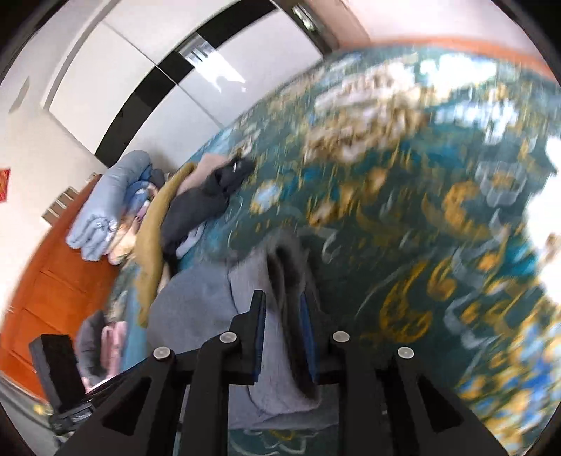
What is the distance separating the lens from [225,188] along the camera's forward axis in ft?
1.468

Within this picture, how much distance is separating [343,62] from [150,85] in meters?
1.484

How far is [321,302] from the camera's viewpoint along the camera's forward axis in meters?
0.178

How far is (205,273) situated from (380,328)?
0.163 metres

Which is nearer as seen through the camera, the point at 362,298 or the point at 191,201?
the point at 362,298

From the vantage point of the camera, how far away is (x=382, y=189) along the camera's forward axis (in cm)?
19.9

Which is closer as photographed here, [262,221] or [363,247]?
[363,247]

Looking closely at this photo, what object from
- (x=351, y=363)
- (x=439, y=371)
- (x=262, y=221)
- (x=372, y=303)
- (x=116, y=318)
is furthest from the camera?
(x=116, y=318)

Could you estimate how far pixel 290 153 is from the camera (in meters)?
0.390

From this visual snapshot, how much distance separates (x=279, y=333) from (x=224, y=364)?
0.059m

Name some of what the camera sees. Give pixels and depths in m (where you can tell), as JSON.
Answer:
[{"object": "orange wooden cabinet", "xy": [42, 281]}, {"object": "grey garment", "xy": [210, 308], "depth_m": 0.173}]

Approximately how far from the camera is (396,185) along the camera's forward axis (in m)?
0.189

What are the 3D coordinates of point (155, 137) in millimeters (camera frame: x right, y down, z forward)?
(-1076, -896, 1476)

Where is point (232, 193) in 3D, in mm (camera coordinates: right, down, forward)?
(-104, -106, 456)

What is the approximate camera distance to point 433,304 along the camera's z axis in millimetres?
116

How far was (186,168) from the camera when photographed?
525 millimetres

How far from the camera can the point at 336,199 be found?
0.237 meters

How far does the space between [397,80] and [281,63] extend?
56.73 inches
